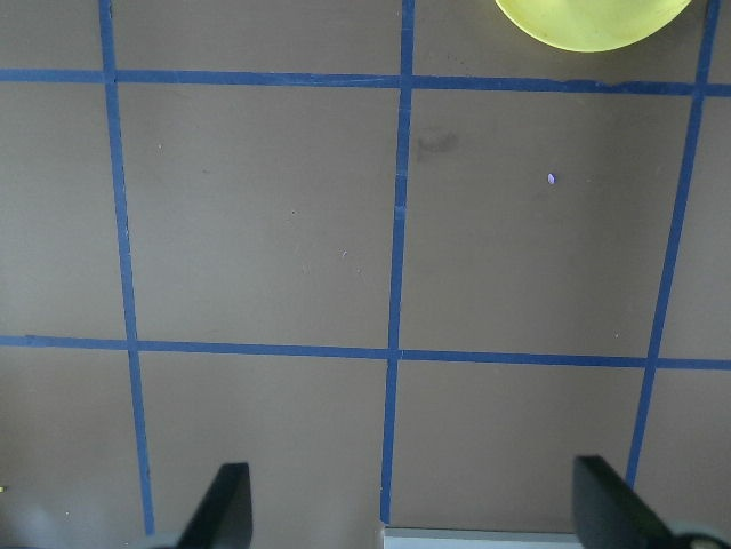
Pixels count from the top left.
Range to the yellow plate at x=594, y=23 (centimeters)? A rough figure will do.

40 cm

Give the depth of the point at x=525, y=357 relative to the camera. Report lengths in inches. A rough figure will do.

19 in

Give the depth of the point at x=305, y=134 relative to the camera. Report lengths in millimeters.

440 mm

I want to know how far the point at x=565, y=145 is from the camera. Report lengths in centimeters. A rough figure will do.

44 cm

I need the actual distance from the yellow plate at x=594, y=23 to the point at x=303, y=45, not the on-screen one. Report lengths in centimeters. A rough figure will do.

23 cm

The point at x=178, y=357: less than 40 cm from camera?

No

